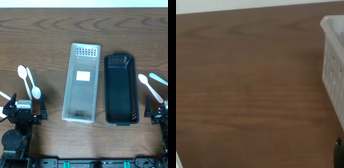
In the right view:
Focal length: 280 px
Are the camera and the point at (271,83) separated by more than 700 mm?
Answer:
No.
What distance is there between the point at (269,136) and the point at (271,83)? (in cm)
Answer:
roughly 9.6 cm
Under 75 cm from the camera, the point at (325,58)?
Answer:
Yes.
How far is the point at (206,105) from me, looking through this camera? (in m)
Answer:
About 0.355 m.
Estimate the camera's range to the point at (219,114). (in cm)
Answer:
Depth: 34.6 cm.
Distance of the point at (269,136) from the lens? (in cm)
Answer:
Approximately 32.3 cm.
